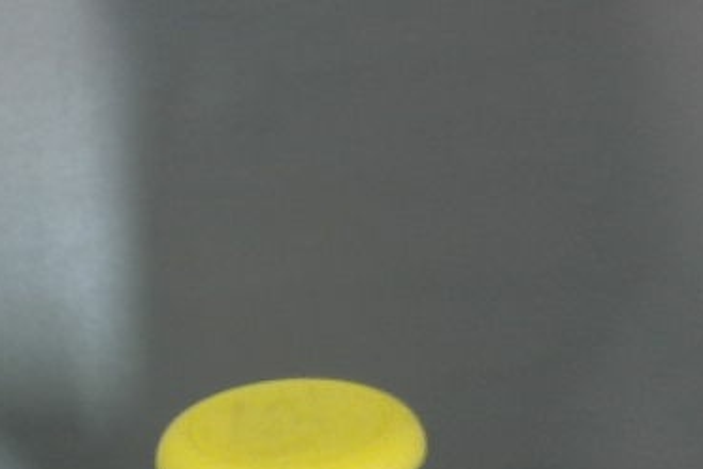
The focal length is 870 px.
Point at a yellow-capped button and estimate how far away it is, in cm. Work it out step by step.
Location: (281, 449)
Endpoints: (159, 451), (426, 451)
Span in the image = 426 - 159 = 267 px
True span ≈ 4.2 cm
Distance from the camera = focal length * true span / span in the image = 870 * 4.2 / 267 = 13.7 cm
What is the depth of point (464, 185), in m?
0.165
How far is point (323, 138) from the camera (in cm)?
16.2
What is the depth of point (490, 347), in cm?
17.1
